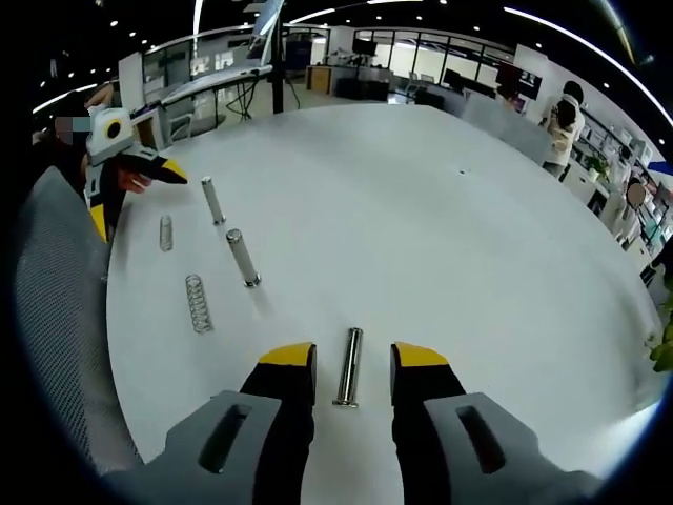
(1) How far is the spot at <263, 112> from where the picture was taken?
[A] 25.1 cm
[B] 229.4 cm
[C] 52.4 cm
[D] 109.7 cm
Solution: [B]
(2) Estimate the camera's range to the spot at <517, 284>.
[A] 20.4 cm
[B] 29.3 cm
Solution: [A]
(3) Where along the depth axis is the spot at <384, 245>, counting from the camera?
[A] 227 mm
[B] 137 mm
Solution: [A]
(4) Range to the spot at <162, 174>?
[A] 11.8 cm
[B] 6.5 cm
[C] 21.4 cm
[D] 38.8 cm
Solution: [C]
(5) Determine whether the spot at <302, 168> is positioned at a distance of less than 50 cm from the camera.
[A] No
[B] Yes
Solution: [B]
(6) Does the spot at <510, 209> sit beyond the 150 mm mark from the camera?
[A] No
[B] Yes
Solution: [B]
